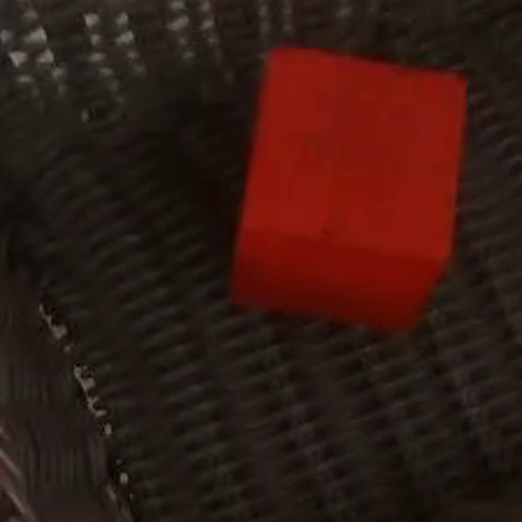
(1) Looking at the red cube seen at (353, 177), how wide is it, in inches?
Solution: The red cube seen at (353, 177) has a width of 1.9 in.
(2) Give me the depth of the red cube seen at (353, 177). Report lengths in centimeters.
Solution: Seen from the camera, the red cube seen at (353, 177) lies at a depth of 33.3 cm.
